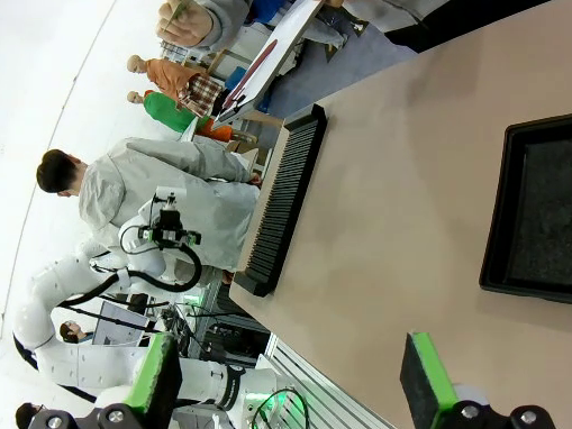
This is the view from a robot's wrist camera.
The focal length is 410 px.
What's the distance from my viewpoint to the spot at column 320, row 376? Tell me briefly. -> Depth: 35.8 in.
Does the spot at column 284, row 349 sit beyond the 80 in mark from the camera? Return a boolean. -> False
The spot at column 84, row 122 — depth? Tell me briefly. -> 196.9 in, roughly.
